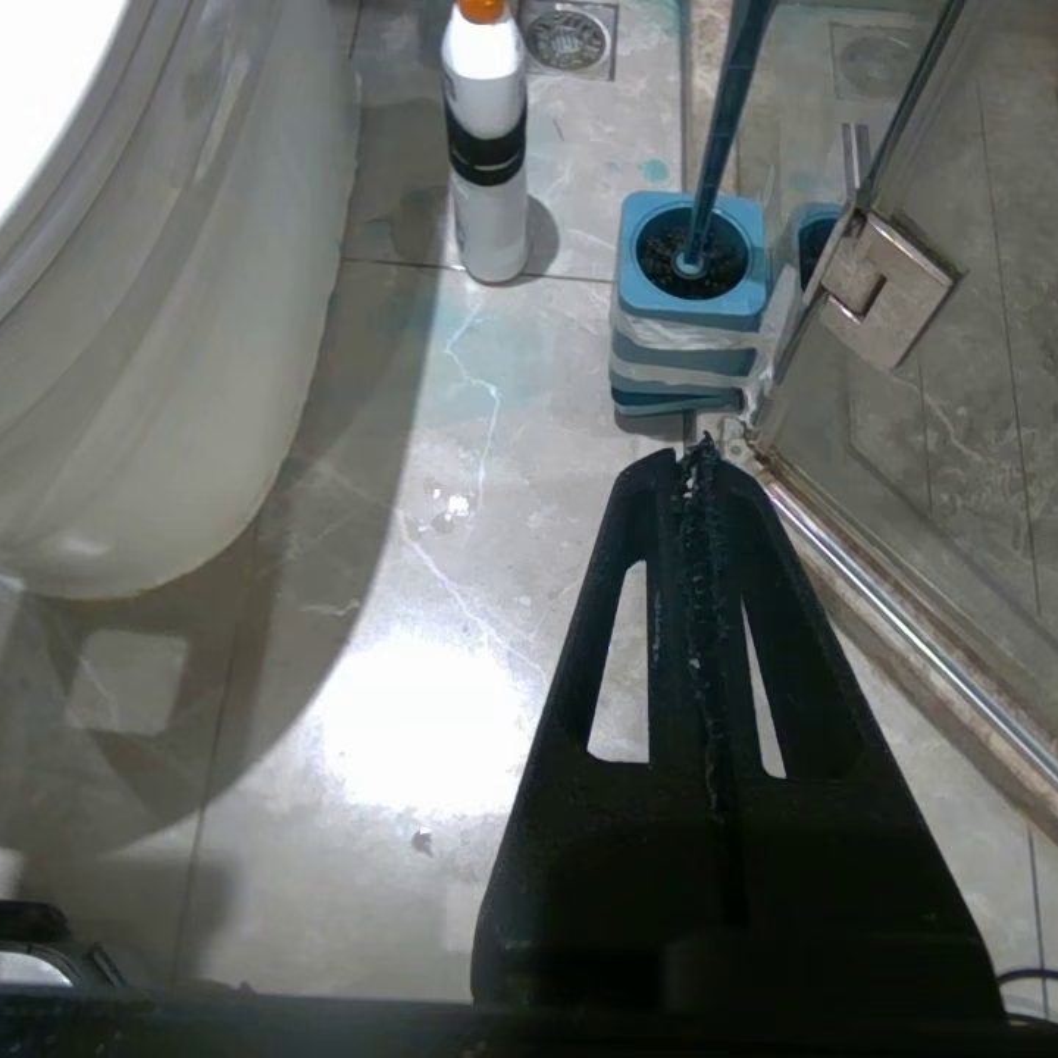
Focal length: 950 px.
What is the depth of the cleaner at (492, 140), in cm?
67.5
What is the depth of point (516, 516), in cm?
74.8
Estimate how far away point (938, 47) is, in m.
0.381
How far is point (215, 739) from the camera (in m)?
0.684
